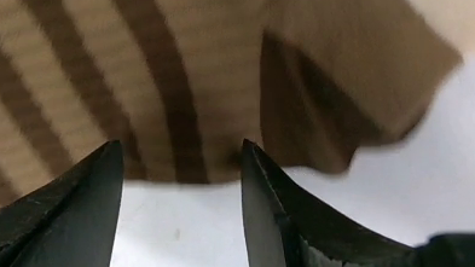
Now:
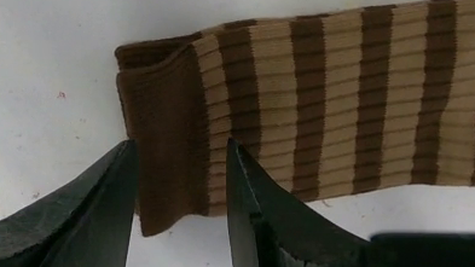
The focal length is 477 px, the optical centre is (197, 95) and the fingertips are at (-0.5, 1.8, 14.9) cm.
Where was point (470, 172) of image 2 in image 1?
[174, 172]
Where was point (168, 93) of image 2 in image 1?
out of view
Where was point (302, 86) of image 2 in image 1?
out of view
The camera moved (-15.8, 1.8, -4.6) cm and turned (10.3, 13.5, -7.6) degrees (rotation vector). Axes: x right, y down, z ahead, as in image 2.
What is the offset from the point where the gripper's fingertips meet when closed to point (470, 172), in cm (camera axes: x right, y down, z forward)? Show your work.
In image 1: (174, 172)
Lens distortion: small
Corrected for the turn = (174, 172) rotated by (-10.3, -13.5, 7.6) degrees = (37, 257)
Disparity in x = 37 − 470 = -433 px
Pixels from centre = 37 − 197 = -160 px
Depth = (focal length × move right − pixels from centre × move ahead) ÷ disparity = (477 × (-15.8) − (-160) × (-4.6)) ÷ (-433) = (-7536.6 − 736) ÷ (-433) = -8272.6 ÷ (-433) = 19.1 cm
Right of the camera ≈ 11.1 cm
Down from the camera ≈ 3.1 cm
Offset = (right, down, depth) − fingertips = (11.1, 3.1, 19.1) − (-0.5, 1.8, 14.9) = (11.6, 1.3, 4.2) cm
Between the fingers? no
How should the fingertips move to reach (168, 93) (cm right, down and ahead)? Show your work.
In image 1: out of view, so can't triangulate
Depth ≈ 15.9 cm
Right of the camera = (x − centre x) × depth ÷ focal length = (168 − 197) × 15.9 ÷ 477 = -1.0 cm
Down from the camera = (y − centre y) × depth ÷ focal length = (93 − 95) × 15.9 ÷ 477 = -0.1 cm
Offset = (right, down, depth) − fingertips = (-1.0, -0.1, 15.9) − (-0.5, 1.8, 14.9) = (-0.5, -1.9, 1.0) cm
Between the fingers? no
